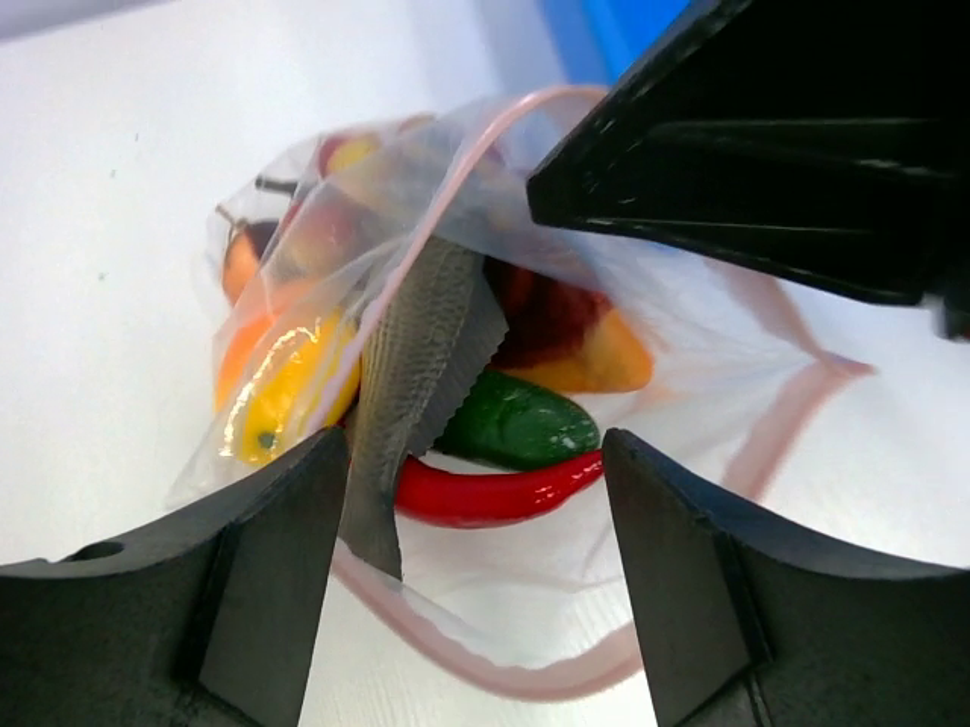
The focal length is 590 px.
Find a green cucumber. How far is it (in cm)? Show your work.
Location: (517, 424)
Opposite edges: (459, 408), (587, 451)
Size in the image = √((587 − 459)² + (451 − 408)²) = 135 px
Actual size ≈ 5.5 cm
Depth = focal length × actual size / size in the image = 590 × 5.5 / 135 = 24.0 cm
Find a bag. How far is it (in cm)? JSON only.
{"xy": [520, 606], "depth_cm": 29.8}
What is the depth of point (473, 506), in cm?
22.5
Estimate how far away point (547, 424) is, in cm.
24.0
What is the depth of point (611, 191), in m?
0.120
